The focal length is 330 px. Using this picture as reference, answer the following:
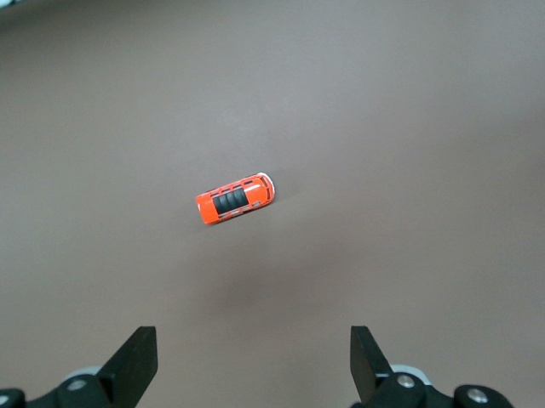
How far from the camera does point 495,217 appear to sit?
56.5 centimetres

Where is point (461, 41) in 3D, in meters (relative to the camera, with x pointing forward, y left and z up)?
(0.525, -0.300, 0.268)

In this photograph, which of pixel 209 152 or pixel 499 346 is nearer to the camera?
pixel 209 152

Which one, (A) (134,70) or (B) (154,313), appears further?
(B) (154,313)

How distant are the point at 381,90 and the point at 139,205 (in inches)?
17.35

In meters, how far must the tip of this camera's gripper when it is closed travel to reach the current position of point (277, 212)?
0.395

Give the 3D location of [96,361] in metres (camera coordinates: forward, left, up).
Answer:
(0.580, 0.316, -0.274)

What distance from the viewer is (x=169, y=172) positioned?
0.542 meters

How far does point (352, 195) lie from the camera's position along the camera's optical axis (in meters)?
0.554

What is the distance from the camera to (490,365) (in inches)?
23.61

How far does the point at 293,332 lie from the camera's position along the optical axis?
0.582 metres

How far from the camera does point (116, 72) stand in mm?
517

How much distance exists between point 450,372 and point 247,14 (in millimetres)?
711

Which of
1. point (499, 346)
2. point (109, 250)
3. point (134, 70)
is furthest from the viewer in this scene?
point (499, 346)

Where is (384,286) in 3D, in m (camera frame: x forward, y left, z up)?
(0.576, -0.191, -0.139)

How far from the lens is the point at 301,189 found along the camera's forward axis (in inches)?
21.70

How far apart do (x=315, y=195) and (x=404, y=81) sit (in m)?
0.235

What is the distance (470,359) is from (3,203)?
85.5 cm

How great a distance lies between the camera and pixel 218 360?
0.585m

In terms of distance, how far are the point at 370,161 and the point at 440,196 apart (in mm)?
137

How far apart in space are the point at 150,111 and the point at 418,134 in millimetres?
439

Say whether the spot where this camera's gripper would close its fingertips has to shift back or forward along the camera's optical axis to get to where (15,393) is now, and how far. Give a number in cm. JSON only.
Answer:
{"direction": "back", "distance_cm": 6.6}

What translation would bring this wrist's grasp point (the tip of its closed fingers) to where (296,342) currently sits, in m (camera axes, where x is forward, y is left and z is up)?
(0.420, -0.049, -0.179)

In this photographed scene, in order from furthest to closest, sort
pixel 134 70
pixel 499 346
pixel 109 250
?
pixel 499 346
pixel 109 250
pixel 134 70

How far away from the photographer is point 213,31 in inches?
20.19

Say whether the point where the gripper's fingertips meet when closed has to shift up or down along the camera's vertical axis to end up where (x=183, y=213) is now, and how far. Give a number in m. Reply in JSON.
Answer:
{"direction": "up", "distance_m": 0.052}
